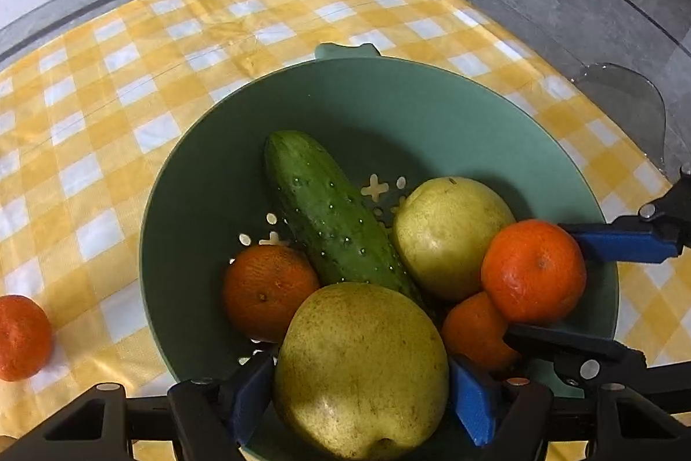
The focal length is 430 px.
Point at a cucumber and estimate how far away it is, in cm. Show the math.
Position in the image: (332, 214)
Opposite edges: (303, 250), (373, 209)
Span in pixels = sqrt((373 - 303)**2 + (250 - 209)**2) = 81 px
Real span ~ 3.9 cm
Depth = focal length * real span / span in pixels = 430 * 3.9 / 81 = 20.7 cm
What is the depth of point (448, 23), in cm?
36.5
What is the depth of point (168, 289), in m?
0.154
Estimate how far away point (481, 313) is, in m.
0.188
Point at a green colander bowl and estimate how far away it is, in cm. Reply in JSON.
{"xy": [339, 99], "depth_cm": 21.9}
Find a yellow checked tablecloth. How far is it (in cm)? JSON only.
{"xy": [71, 132], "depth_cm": 26.5}
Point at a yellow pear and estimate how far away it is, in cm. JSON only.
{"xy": [449, 231], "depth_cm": 19.4}
